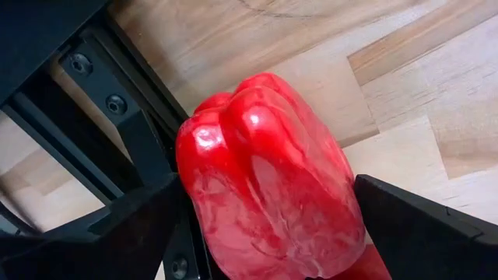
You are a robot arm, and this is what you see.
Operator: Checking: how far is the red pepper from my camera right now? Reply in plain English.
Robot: That's 0.085 m.
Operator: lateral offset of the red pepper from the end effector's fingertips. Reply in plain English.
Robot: About 0.004 m to the left.
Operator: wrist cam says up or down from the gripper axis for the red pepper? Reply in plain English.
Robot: It has to go up to point at the red pepper.
